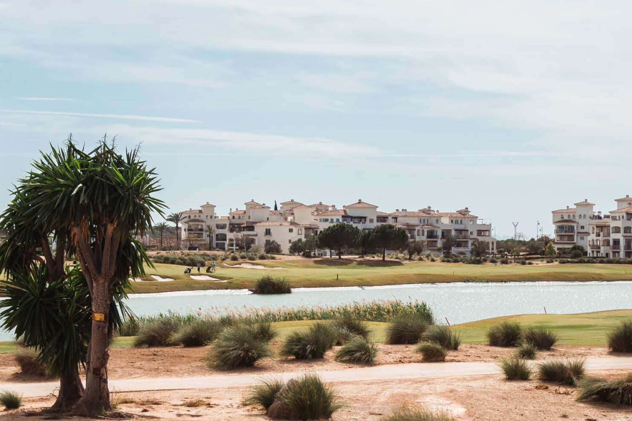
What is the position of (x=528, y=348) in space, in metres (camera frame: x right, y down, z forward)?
(6.21, 4.06, 24.15)

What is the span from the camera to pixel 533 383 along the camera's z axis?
2022cm

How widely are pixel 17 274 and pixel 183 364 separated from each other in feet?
27.7

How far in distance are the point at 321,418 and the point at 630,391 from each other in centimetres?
702

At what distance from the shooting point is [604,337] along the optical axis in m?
29.8

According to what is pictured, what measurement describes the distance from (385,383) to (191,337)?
10.4 meters

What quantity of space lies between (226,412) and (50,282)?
180 inches

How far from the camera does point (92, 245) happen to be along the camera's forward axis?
16846 mm

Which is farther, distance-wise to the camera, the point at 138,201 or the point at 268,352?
the point at 268,352

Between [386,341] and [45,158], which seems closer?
[45,158]

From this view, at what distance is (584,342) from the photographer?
93.8ft

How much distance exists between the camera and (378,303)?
141 feet

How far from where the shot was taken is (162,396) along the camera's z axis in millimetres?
18751

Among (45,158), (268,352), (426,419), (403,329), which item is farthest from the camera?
(403,329)

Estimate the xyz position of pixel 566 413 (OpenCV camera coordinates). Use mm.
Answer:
(5163, 4182, 16936)

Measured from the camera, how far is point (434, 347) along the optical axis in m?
24.0

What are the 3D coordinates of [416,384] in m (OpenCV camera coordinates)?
(2.41, 4.22, 19.82)

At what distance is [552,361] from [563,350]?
5.33 m

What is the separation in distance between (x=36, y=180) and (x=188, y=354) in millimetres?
11226

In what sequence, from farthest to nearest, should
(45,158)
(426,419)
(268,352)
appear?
(268,352) > (45,158) > (426,419)

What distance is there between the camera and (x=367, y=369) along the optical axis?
22610 mm

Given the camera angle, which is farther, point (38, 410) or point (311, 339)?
point (311, 339)

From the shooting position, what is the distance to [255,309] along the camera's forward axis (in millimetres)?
37632
